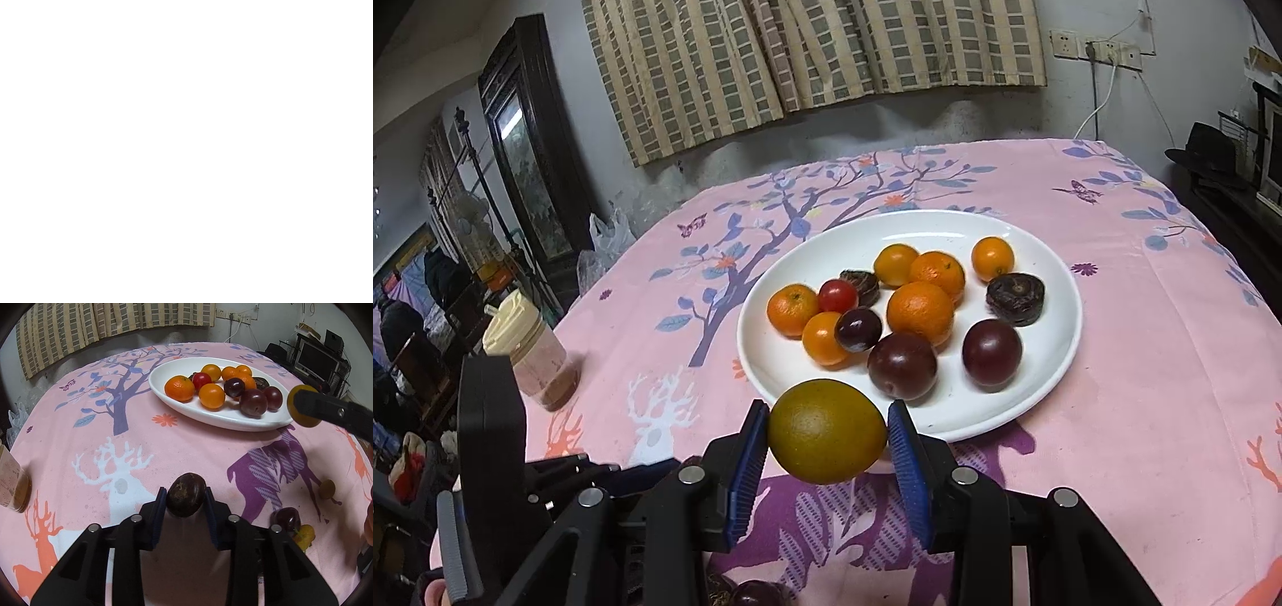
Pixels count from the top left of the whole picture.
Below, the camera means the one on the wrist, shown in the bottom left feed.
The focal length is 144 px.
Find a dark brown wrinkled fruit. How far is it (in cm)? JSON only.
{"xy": [185, 501], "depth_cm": 10.4}
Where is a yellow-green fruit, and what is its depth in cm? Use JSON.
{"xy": [290, 406], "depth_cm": 8.7}
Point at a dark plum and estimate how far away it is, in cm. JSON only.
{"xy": [288, 519], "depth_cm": 8.7}
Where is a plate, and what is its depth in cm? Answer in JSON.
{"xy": [209, 417], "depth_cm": 13.8}
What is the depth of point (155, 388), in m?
0.170
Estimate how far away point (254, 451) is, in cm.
15.4
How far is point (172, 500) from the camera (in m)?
0.108
